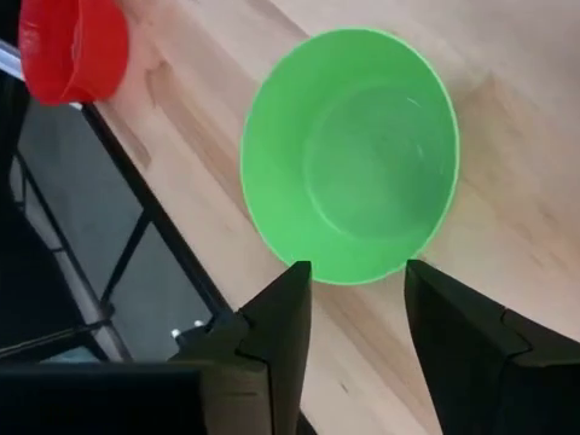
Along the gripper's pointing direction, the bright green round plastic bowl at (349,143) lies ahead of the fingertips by 0.134 m.
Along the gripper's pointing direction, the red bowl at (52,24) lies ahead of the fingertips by 0.313 m.
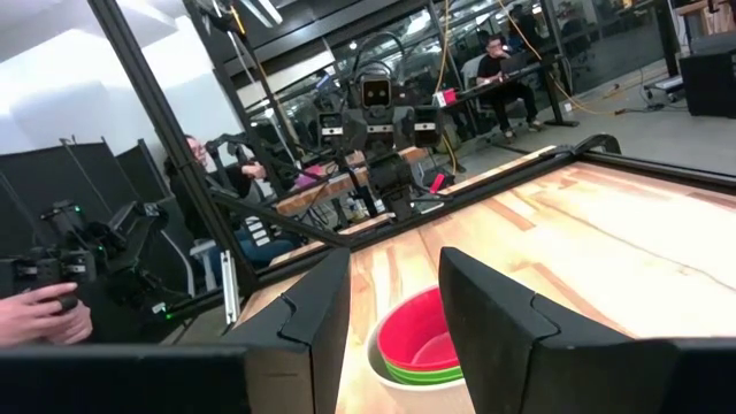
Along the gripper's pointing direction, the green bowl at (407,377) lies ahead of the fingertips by 0.110 m.
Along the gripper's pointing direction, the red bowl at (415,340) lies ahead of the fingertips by 0.177 m.
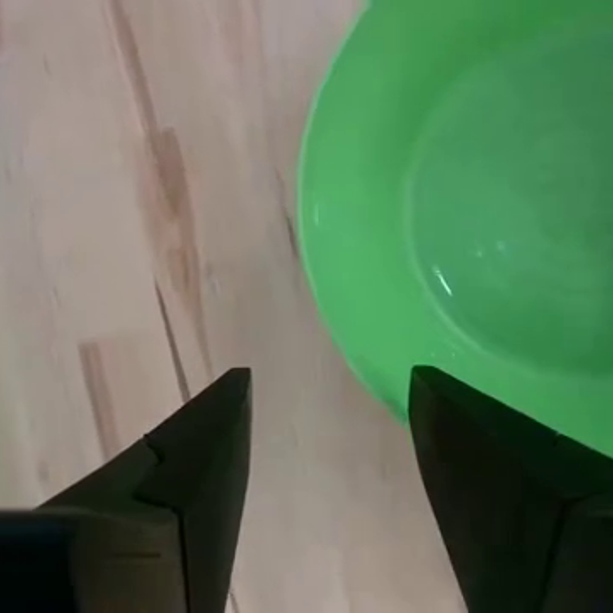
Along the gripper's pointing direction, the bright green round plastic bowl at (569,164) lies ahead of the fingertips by 0.044 m.
